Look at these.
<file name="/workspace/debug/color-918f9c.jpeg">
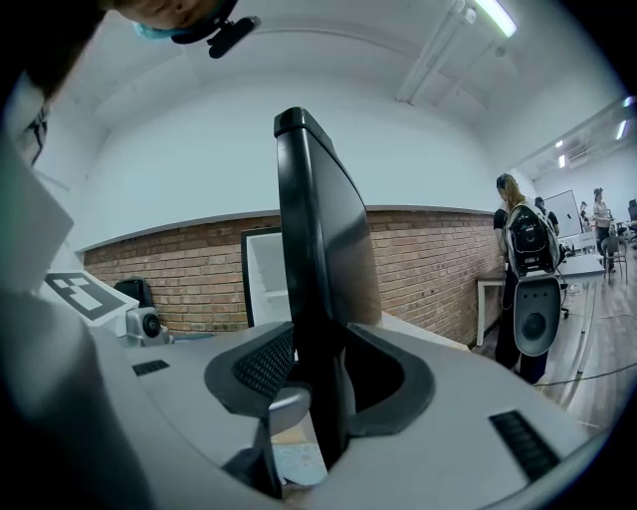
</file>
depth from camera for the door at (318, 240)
11.3 cm.

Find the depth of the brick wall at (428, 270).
101.8 cm.

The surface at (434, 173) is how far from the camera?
104.0 cm.

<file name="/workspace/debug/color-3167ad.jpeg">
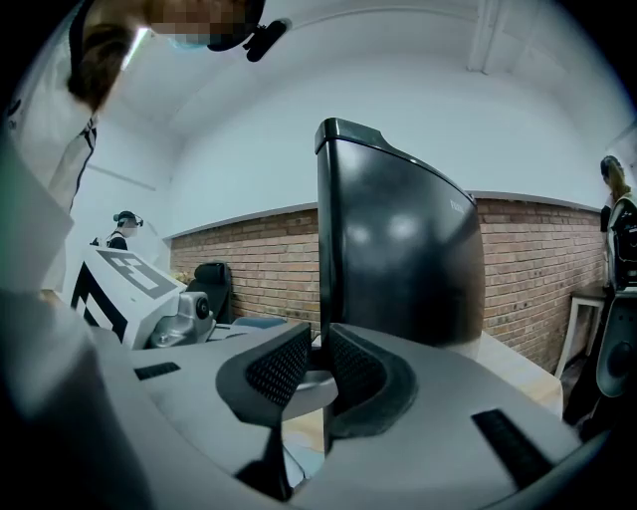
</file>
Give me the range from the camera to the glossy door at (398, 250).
13.2 cm.

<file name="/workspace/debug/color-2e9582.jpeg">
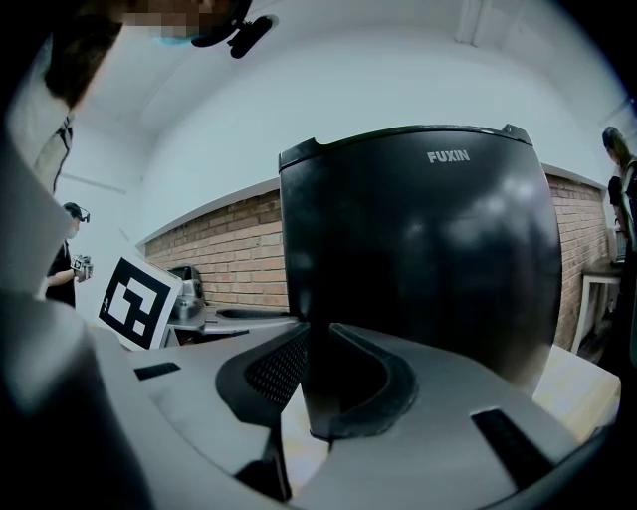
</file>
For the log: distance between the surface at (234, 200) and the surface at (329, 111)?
65.2 cm.

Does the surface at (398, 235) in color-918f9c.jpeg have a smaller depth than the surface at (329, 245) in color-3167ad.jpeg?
No.

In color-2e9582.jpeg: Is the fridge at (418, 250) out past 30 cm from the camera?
No.

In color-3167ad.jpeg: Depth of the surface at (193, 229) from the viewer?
119.6 cm.

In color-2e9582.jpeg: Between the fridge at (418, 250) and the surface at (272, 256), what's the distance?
67.5 cm.

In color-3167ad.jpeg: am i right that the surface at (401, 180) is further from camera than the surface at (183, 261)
No.

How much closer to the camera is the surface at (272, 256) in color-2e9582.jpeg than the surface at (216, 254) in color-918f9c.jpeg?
11.7 cm.

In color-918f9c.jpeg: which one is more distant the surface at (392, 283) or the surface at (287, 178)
The surface at (392, 283).

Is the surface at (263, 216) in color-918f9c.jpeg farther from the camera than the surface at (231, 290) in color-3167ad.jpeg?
No.

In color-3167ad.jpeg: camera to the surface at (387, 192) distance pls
13.5 cm.

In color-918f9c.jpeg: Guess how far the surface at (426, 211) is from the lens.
109.5 cm.

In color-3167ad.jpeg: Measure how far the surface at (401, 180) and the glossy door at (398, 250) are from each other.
7.6 cm.

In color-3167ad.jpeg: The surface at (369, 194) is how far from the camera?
13.0 cm.

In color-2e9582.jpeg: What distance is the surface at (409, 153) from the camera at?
13.1 cm.

